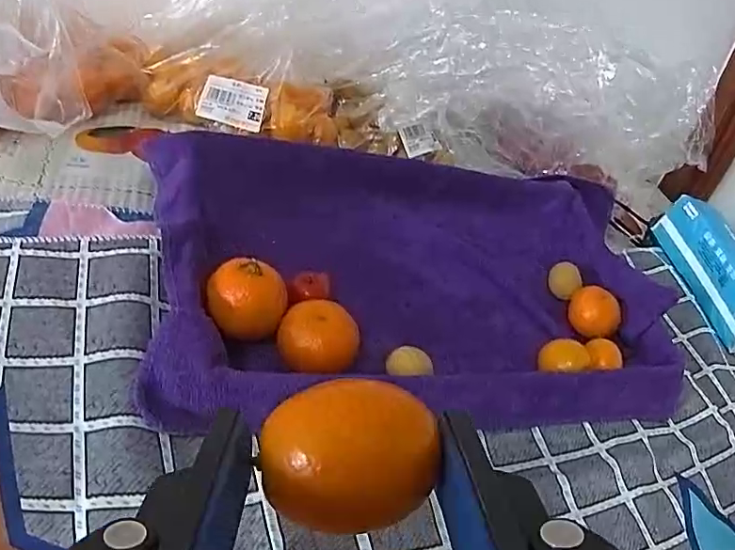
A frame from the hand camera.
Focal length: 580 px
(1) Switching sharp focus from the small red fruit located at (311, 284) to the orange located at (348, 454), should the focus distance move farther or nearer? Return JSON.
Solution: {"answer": "nearer"}
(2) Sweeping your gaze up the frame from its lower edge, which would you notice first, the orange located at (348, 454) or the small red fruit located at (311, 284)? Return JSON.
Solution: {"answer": "the orange"}
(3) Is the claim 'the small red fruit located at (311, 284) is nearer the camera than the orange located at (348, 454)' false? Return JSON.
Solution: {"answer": "yes"}
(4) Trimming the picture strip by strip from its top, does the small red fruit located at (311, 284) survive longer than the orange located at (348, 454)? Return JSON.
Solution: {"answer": "no"}
